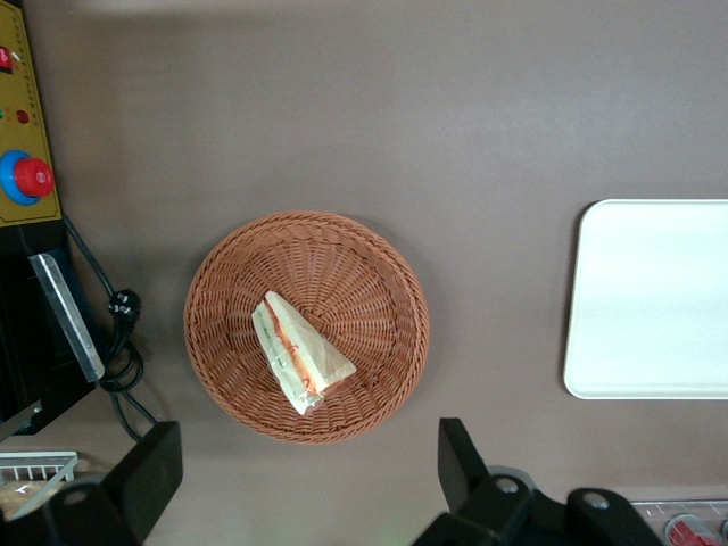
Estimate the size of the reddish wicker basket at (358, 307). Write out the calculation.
Physical span ~ 28.7 cm
Edge pixels: (185, 327), (428, 327)
Apparent span = 428 - 185 = 243 px
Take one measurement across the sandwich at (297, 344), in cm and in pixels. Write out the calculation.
Physical span ~ 6.9 cm
Edge pixels: (273, 370), (314, 328)
Apparent span = sqrt((314 - 273)**2 + (370 - 328)**2) = 59 px
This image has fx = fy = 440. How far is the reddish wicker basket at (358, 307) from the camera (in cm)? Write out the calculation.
Depth = focal length * physical span / apparent span = 440 * 28.7 / 243 = 52.0 cm
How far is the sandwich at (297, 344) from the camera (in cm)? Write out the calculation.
Depth = focal length * physical span / apparent span = 440 * 6.9 / 59 = 51.5 cm
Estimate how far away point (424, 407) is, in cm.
60.8
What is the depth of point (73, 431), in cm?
62.2
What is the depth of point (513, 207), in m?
0.54
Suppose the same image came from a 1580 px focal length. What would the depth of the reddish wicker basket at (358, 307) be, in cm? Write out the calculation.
Depth = focal length * physical span / apparent span = 1580 * 28.7 / 243 = 186.6 cm
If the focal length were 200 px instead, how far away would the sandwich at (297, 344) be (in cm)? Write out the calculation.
Depth = focal length * physical span / apparent span = 200 * 6.9 / 59 = 23.4 cm
